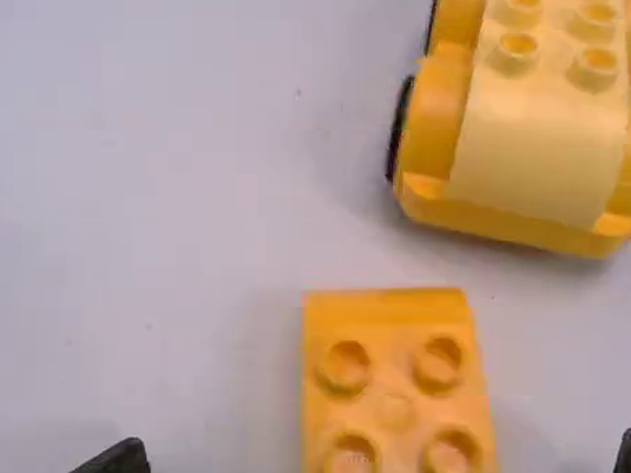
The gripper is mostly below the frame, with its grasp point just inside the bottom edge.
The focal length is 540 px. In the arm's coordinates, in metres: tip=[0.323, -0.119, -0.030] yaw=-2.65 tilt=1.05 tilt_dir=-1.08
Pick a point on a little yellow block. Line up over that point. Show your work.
Little yellow block: pixel (403, 444)
Going straight down, the gripper lands at: (382, 464)
Error right in the image ≈ 0.004 m
Error up in the image ≈ 0.000 m
Image right, in the arm's axes = (cos(yaw), sin(yaw)) = (cos(-2.65), sin(-2.65)) = (-0.882, -0.472)
Image up, in the arm's axes = (-sin(yaw), cos(yaw)) = (0.472, -0.882)
Move = error right × image right + error up × image up = 0.004 × (-0.882, -0.472) + 0.000 × (0.472, -0.882) = (-0.004, -0.002) m
Goal = tip + move = (0.323, -0.119) + (-0.004, -0.002) = (0.319, -0.121) m
Length of the move = √((-0.004)² + (-0.002)²) = 0.004 m
Lined up before the move (within 0.02 m)? 0.004 < 0.02, so yes
